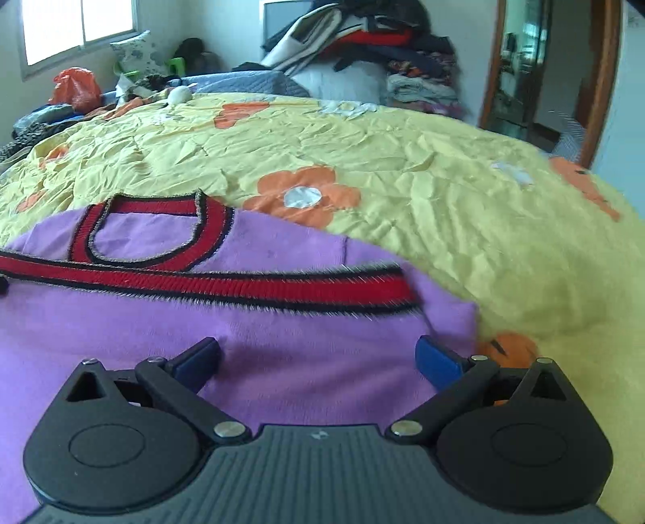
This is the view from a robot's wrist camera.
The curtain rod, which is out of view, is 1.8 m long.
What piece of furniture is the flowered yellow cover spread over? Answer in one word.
Bed

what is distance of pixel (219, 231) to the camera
0.218 m

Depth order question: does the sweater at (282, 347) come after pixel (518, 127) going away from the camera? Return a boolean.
false

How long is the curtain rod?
1.8 m

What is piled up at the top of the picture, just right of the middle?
It is a heap of clothes.

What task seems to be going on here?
Folding or handling clothing

